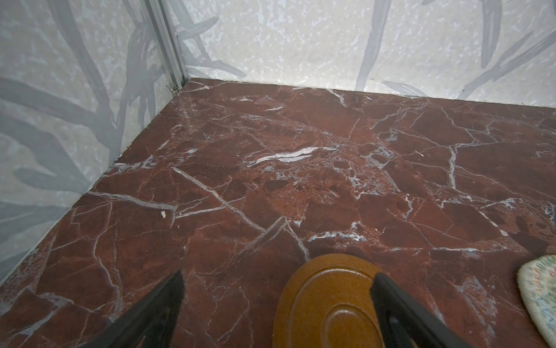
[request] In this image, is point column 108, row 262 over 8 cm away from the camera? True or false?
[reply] True
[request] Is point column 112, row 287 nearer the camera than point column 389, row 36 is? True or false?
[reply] True
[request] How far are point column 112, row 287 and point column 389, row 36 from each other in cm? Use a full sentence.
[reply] The distance from point column 112, row 287 to point column 389, row 36 is 49.5 cm.
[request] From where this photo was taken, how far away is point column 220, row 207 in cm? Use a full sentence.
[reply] Measured from the camera, point column 220, row 207 is 20.7 cm away.
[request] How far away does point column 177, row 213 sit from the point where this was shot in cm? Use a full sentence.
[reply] In this image, the depth of point column 177, row 213 is roughly 20.3 cm.
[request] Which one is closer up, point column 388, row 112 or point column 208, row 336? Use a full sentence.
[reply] Between point column 208, row 336 and point column 388, row 112, the nearer to the camera turns out to be point column 208, row 336.
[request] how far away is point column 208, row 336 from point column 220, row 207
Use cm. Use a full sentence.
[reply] The estimated distance from point column 208, row 336 to point column 220, row 207 is 10.2 cm.
